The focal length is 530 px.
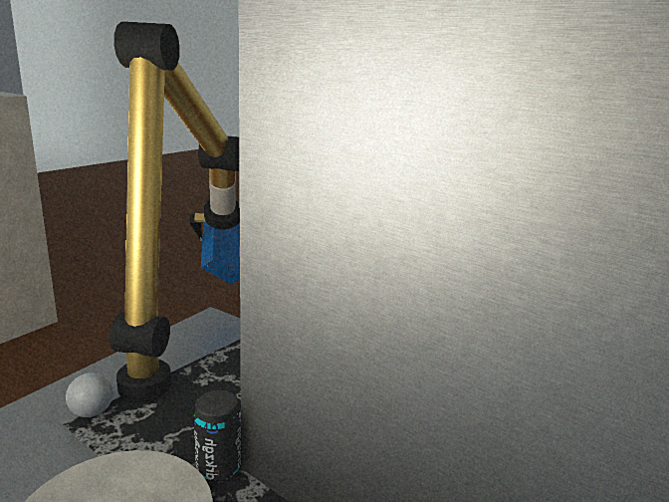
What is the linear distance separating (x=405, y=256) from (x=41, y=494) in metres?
0.546

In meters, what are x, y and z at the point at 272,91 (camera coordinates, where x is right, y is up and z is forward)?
(-0.063, 0.163, 0.542)

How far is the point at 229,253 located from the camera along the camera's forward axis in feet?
3.910

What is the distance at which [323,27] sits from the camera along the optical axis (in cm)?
48.6

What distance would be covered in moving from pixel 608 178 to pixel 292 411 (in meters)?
0.442

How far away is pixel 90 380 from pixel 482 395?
60.8cm

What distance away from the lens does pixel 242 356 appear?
2.234ft

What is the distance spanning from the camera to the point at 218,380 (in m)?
0.939

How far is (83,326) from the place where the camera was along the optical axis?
7.506 ft

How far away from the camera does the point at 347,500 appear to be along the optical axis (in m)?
0.622

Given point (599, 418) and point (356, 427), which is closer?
point (599, 418)

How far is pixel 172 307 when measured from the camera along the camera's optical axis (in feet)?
8.203

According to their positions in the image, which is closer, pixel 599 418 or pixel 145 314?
pixel 599 418

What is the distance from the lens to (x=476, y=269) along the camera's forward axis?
0.449 metres

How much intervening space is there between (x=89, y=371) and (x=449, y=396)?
70.9cm

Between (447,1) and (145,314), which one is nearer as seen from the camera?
(447,1)

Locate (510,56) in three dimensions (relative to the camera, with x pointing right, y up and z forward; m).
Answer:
(0.129, 0.143, 0.391)
